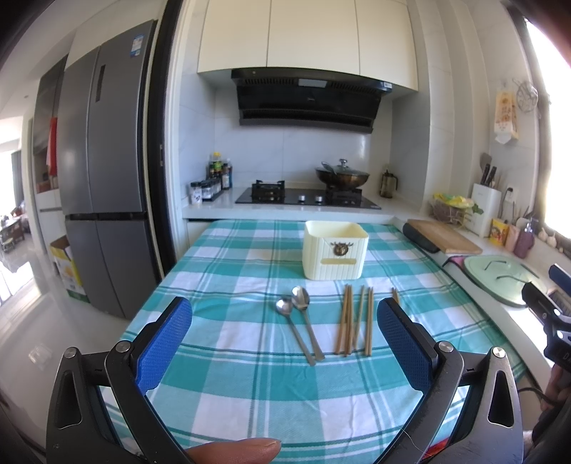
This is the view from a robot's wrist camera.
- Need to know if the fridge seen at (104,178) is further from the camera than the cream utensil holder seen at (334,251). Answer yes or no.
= Yes
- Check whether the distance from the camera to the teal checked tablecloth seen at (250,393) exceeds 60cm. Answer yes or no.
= No
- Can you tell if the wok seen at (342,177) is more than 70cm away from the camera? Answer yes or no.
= Yes
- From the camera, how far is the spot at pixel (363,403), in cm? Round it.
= 24
